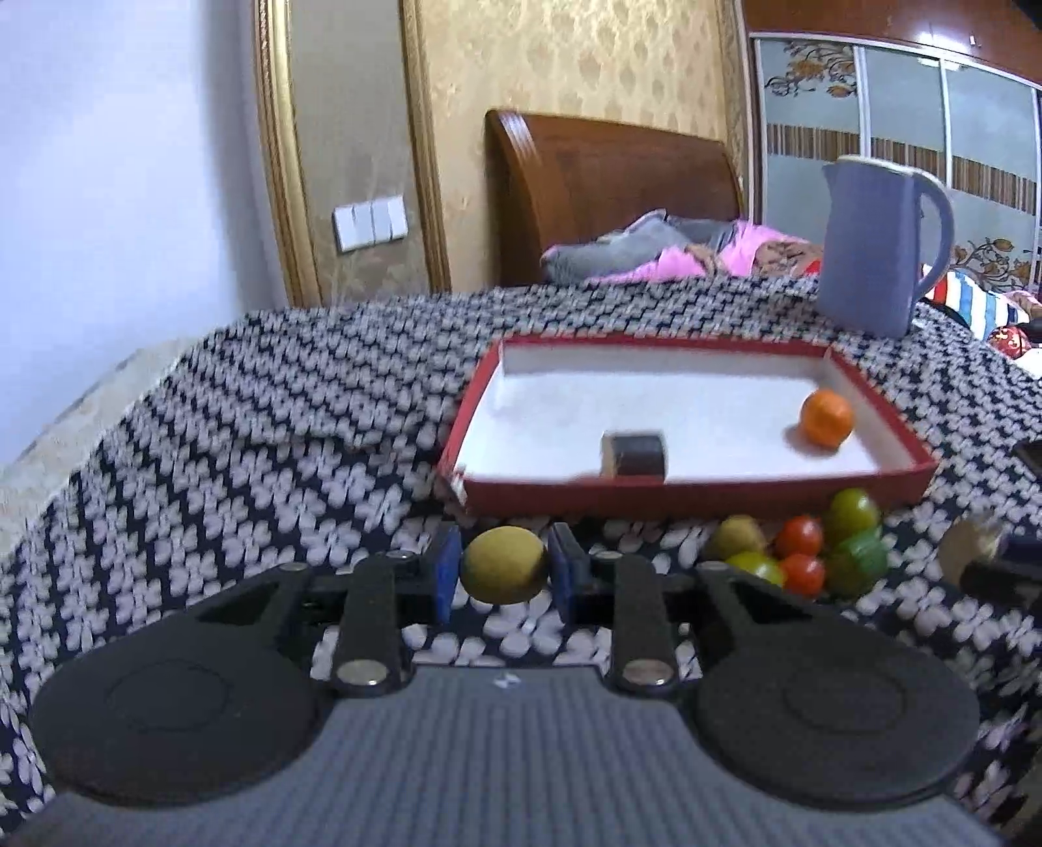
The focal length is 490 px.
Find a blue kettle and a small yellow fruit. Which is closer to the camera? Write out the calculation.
Blue kettle: pixel (870, 283), depth ≈ 47.9 cm
Small yellow fruit: pixel (505, 563), depth ≈ 13.1 cm
Depths: 13.1 < 47.9
Closer: small yellow fruit
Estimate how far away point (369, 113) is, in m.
0.876
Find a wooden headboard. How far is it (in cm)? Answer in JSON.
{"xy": [570, 180], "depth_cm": 132.0}
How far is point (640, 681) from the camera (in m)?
0.057
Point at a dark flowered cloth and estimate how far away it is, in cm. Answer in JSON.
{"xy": [294, 436], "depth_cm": 37.2}
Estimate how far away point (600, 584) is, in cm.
9.6
